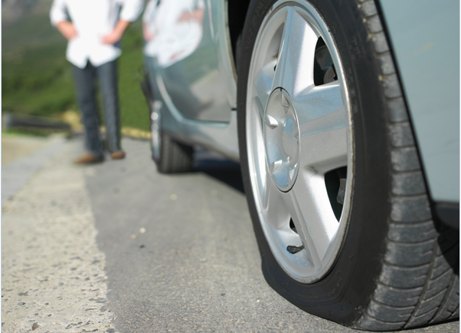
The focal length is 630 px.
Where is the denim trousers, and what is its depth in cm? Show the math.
Location: (92, 107)
Opposite edges: (89, 60), (102, 155)
Span in the image = sqrt((102 - 89)^2 + (155 - 60)^2) = 96 px
Physical span: about 68.9 cm
Distance from the camera = focal length * physical span / span in the image = 630 * 68.9 / 96 = 452.2 cm
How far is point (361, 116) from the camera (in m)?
2.62
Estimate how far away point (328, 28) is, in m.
2.75
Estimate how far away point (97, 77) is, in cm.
453.9
